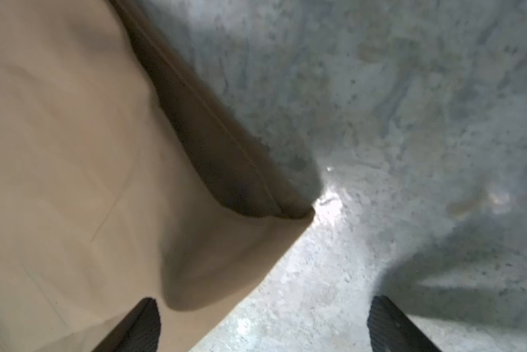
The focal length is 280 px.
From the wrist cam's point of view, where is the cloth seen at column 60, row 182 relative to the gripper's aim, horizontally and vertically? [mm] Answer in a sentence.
Correction is 92 mm left and 18 mm up.

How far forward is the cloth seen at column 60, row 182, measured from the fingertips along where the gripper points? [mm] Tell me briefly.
48 mm ahead.

